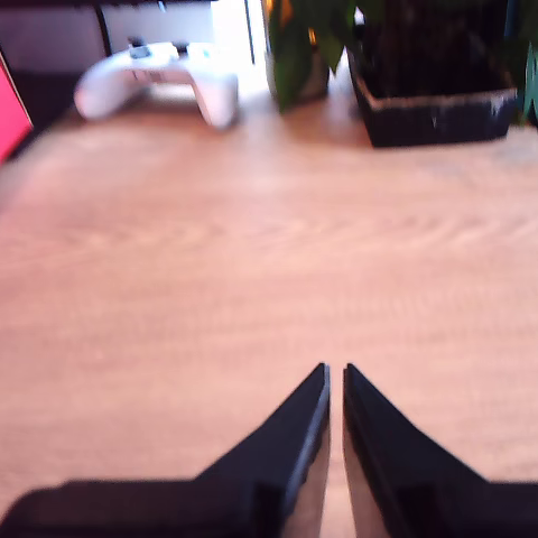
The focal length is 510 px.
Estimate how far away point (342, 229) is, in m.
0.35
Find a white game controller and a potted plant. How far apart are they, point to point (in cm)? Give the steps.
White game controller: at (122, 75), depth ≈ 48.0 cm
Potted plant: at (438, 70), depth ≈ 47.1 cm
Offset in the image plane ≈ 29.4 cm
Depth offset = 48.0 - 47.1 = 0.9 cm
Straight-line distance = √(offset in the image plane² + depth offset²) = √(29.4² + 0.9²) = 29.4 cm
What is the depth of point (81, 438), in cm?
23.3
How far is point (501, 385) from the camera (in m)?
0.25
